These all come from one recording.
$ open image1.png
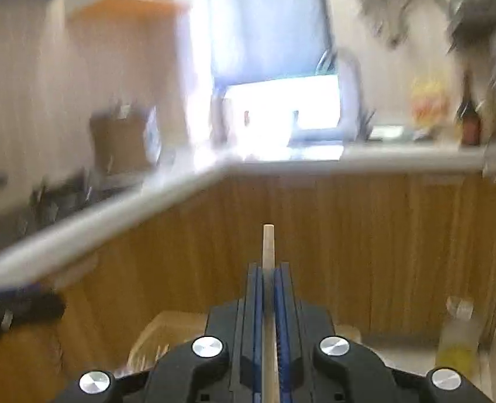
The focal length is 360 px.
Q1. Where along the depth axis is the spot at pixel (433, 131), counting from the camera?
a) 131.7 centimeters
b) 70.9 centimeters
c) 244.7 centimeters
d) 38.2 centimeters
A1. a)

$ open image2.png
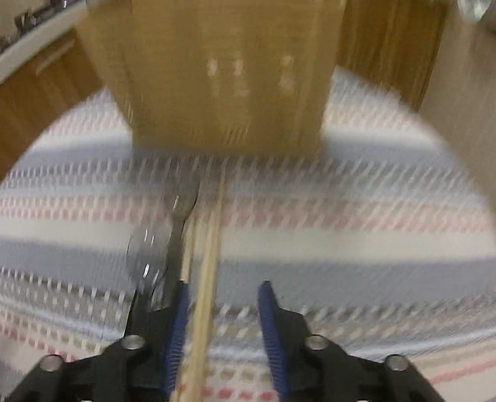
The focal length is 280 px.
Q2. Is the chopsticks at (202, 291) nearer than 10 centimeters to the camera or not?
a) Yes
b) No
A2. b)

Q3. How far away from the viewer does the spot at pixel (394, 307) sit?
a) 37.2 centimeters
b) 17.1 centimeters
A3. b)

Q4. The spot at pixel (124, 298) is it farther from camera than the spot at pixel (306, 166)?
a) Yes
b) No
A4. b)

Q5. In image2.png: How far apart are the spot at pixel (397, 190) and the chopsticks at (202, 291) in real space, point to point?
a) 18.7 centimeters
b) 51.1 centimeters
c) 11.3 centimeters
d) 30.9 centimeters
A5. a)

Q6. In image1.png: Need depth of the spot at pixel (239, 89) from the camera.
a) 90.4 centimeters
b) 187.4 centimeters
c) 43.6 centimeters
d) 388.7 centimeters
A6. b)

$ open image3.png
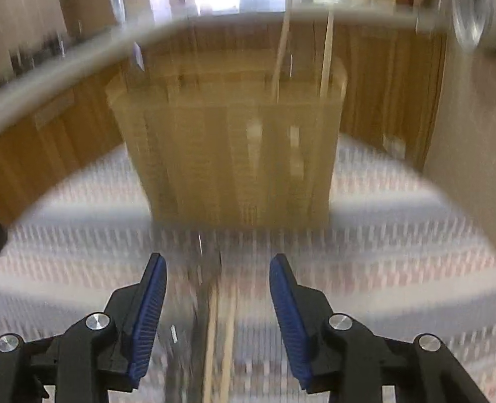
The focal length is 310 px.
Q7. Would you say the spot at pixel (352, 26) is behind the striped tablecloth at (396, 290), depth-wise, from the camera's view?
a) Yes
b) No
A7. a)

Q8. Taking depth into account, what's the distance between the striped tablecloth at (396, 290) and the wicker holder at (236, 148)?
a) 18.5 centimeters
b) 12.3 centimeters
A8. a)

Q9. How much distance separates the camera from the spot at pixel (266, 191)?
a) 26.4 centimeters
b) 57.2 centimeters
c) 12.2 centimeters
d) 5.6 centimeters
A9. a)

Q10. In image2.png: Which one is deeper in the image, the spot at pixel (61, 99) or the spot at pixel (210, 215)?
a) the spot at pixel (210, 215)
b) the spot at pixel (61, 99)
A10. b)

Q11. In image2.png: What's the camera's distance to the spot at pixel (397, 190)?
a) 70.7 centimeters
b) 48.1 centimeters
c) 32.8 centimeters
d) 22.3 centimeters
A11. d)

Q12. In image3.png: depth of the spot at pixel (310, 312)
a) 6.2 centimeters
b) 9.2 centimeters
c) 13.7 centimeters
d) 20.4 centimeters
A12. b)

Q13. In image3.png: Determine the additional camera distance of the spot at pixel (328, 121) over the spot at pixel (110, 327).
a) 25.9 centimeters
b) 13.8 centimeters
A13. b)

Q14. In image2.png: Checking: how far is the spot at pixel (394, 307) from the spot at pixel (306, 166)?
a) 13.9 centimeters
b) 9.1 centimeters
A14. a)

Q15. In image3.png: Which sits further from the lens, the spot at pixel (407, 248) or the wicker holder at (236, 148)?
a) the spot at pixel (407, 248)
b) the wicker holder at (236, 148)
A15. a)

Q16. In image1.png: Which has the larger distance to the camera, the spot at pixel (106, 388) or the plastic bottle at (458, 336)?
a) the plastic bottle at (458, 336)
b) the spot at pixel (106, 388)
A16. a)

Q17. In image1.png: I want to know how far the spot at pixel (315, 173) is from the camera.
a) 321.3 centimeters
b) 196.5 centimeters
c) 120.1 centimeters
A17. c)

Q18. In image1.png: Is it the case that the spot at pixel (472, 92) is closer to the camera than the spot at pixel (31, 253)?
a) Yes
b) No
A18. b)

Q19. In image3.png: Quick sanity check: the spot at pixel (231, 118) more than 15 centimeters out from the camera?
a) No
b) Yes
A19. b)

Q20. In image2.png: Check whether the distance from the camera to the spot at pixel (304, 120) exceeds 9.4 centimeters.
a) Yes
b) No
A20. a)

